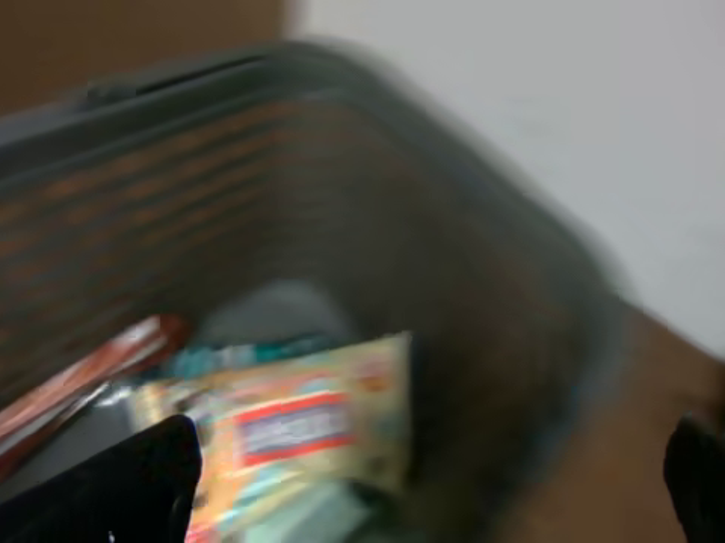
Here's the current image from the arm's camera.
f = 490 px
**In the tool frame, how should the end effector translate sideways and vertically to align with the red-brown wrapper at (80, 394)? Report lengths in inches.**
10.5 in left, then 7.0 in down

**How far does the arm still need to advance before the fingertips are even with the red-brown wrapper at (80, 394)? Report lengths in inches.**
approximately 8.8 in

